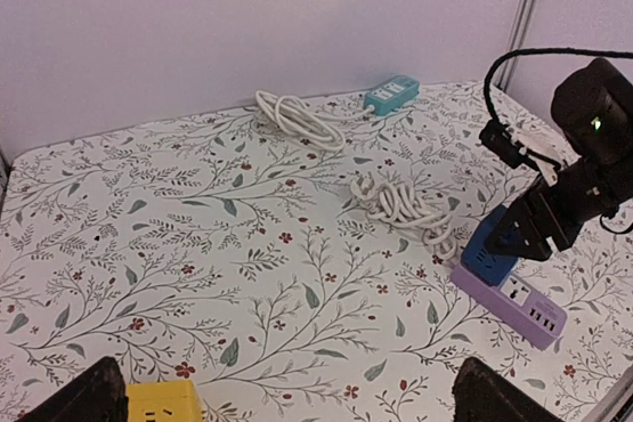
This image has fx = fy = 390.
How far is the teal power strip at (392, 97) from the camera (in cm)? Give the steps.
True span ≈ 5.9 cm
Edge pixels: (384, 83), (399, 108)
Span in pixels = √((399 − 384)² + (108 − 83)²) = 29 px
Distance from the camera = focal length × true span ÷ span in pixels = 390 × 5.9 ÷ 29 = 79.3 cm
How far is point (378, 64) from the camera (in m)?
0.77
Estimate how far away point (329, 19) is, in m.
0.67
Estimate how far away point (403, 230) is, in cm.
50.6
